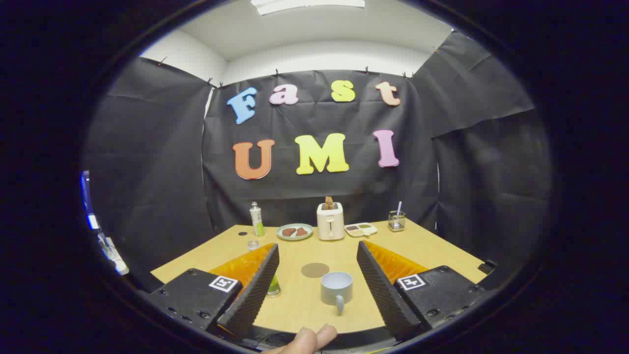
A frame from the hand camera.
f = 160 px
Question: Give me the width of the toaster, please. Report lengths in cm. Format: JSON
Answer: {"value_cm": 12.0}

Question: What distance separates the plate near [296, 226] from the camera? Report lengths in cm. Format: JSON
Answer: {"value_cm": 87.8}

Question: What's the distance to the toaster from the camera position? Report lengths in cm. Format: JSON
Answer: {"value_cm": 69.1}

